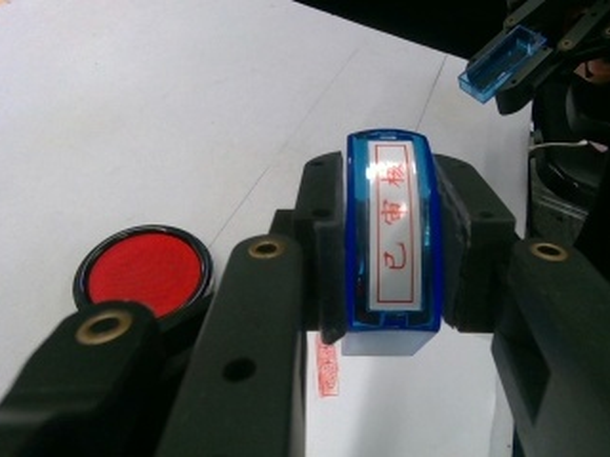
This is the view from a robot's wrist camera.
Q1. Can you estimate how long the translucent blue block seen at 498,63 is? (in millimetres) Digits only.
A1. 51

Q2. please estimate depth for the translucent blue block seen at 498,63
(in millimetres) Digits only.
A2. 250

